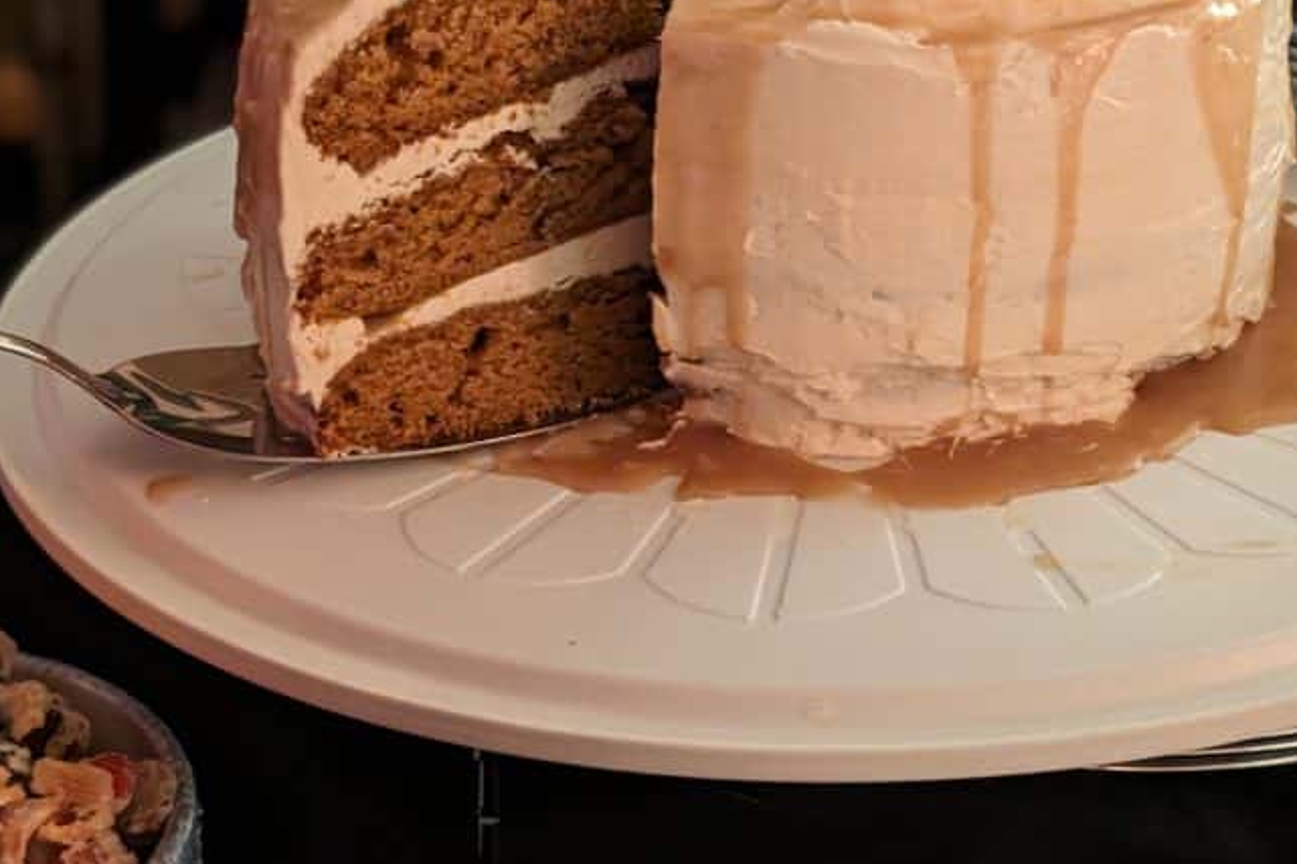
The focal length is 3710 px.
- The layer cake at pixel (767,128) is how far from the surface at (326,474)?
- 11.8 centimetres
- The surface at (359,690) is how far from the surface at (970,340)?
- 15.5 centimetres
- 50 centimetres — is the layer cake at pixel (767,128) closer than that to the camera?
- No
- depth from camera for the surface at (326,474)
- 77.5 centimetres
